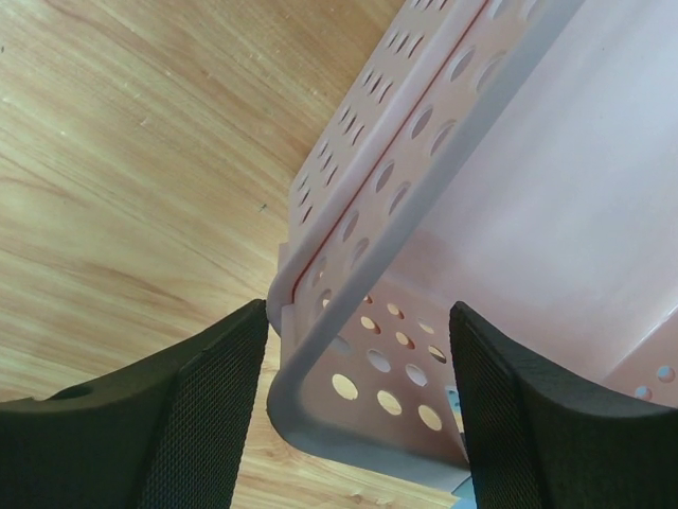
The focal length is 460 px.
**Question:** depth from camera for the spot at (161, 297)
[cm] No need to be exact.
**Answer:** 22 cm.

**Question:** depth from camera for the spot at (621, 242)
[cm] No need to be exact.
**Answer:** 22 cm.

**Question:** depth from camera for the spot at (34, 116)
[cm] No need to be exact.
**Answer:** 17 cm.

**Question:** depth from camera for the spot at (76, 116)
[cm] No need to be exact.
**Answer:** 17 cm.

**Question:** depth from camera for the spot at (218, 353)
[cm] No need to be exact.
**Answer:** 11 cm.

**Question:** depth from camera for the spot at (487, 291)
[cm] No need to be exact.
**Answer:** 22 cm.

